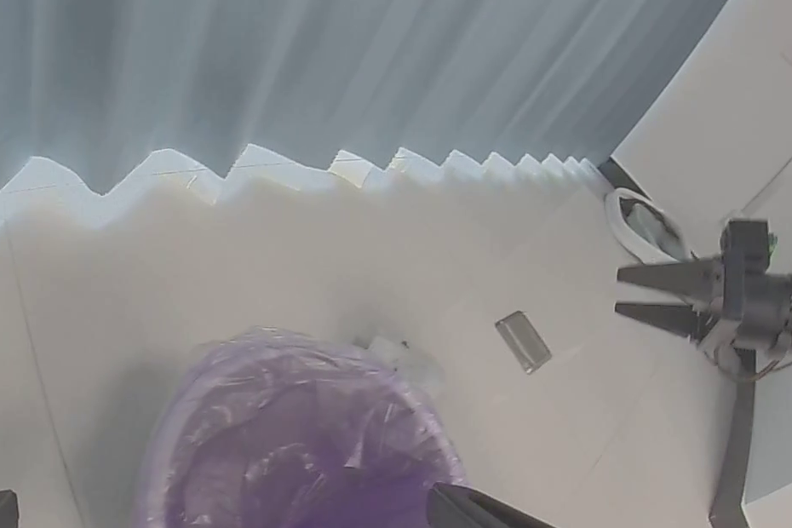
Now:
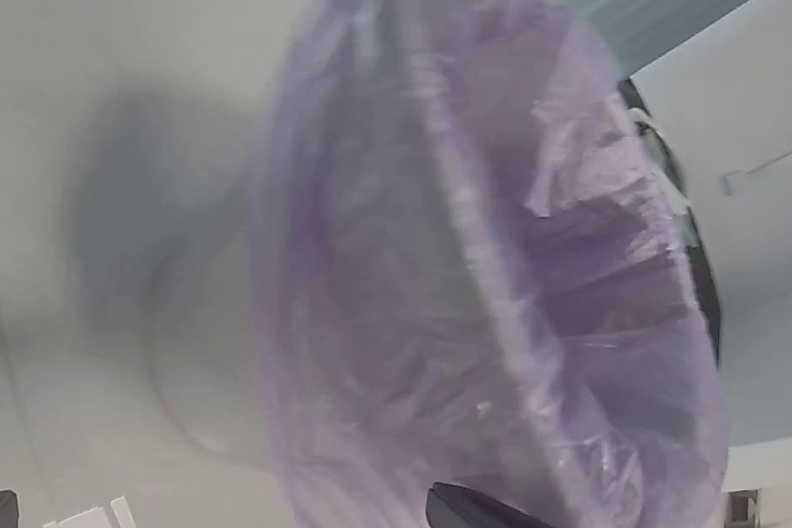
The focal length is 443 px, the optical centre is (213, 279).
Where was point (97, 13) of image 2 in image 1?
[121, 304]
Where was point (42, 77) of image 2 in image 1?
[92, 363]
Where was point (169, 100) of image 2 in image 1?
[176, 363]
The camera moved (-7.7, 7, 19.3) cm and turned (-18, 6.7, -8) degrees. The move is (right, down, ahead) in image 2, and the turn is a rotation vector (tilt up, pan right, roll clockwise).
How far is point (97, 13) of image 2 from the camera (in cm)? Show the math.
Match in image 1: (121, 304)
Lens distortion: too large to triangulate
Estimated depth ≈ 35.2 cm
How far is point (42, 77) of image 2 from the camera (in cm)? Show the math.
Match in image 1: (92, 363)
Lens distortion: too large to triangulate
Estimated depth ≈ 31.1 cm
